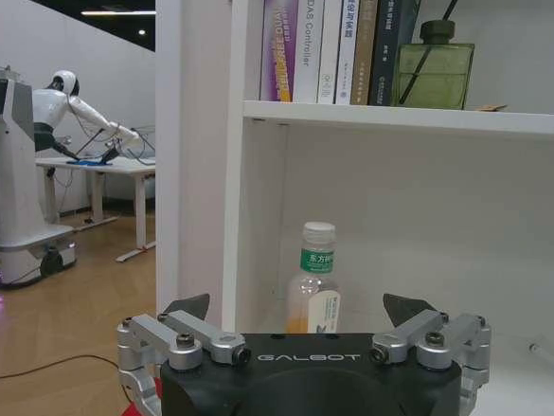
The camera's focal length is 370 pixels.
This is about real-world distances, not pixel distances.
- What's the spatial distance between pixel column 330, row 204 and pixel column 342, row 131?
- 12.7 centimetres
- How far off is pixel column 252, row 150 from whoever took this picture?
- 47.3 centimetres
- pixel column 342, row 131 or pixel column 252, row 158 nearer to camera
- Pixel column 252, row 158
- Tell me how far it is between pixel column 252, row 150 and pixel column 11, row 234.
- 245.1 centimetres
